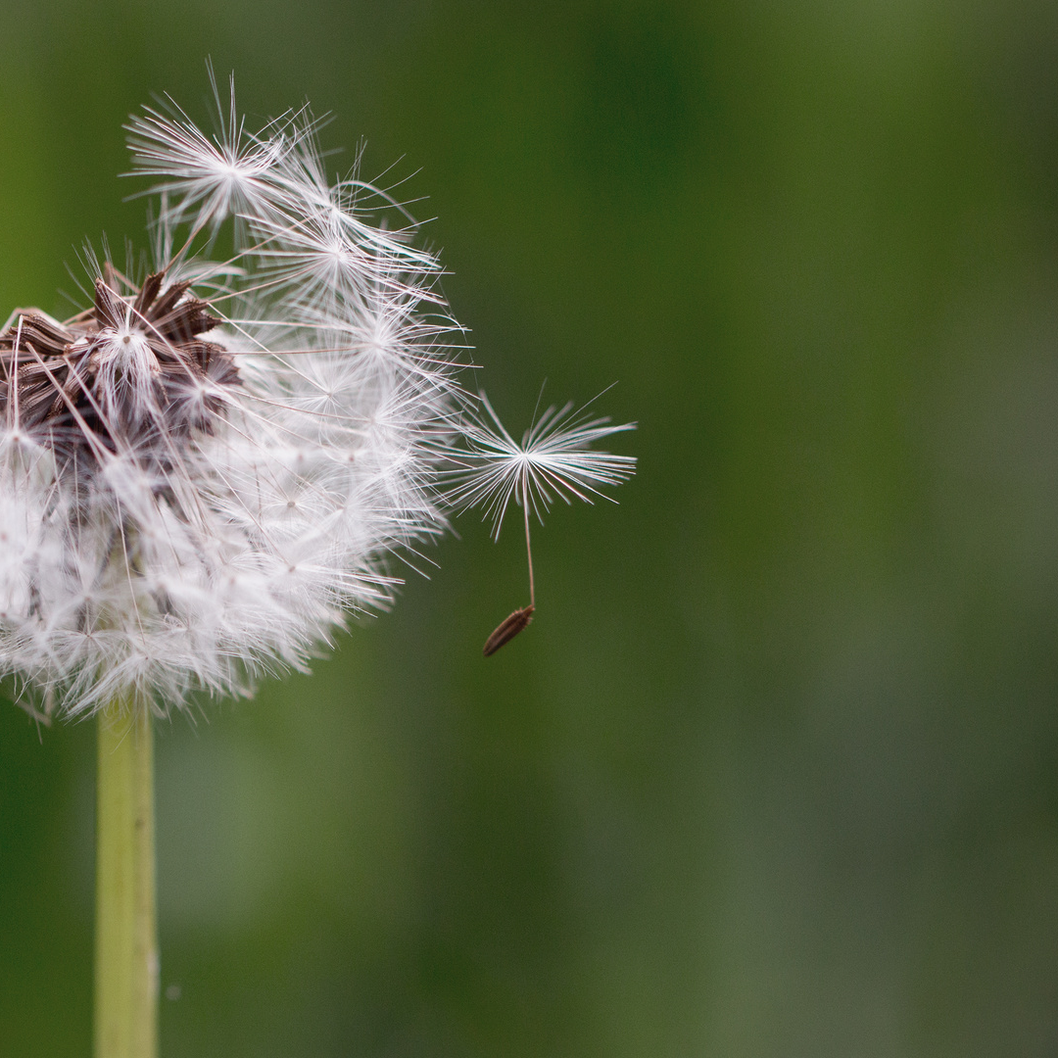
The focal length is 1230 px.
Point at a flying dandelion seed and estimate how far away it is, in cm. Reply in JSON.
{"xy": [531, 479], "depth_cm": 6.8}
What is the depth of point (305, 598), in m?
0.065
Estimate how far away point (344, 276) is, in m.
0.071
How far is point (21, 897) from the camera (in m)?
0.094
